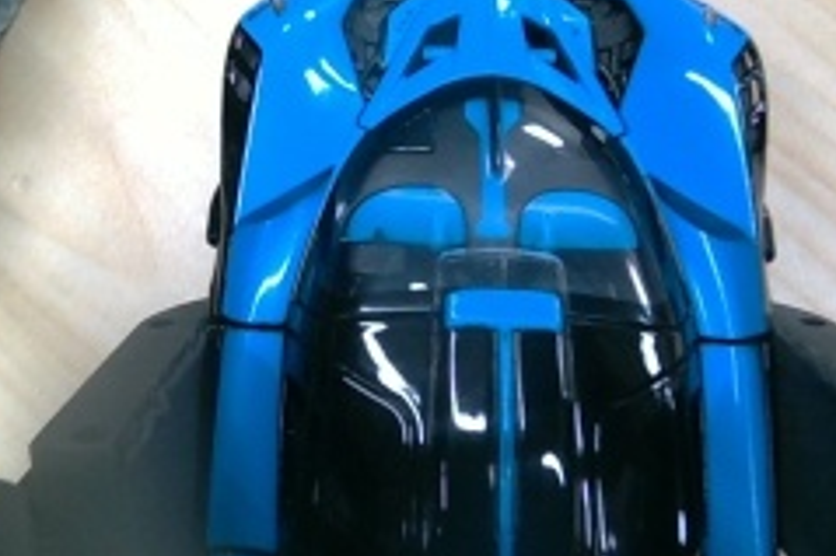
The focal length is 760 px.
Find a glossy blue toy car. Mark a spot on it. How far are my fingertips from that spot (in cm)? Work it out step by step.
Where the fingertips would meet: at (468, 347), depth ≈ 11.2 cm
Glossy blue toy car: at (487, 508), depth ≈ 6.6 cm
Ahead = object depth - fingertip depth = 6.6 - 11.2 = -4.6 cm
Right of the fingertips ≈ -0.2 cm
Down from the fingertips ≈ 1.1 cm
Total distance = √(ahead² + right² + down²) = √((-4.6)² + (-0.2)² + 1.1²) = 4.7 cm
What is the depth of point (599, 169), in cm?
7.6
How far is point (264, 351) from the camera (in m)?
0.075
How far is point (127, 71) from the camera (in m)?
0.129
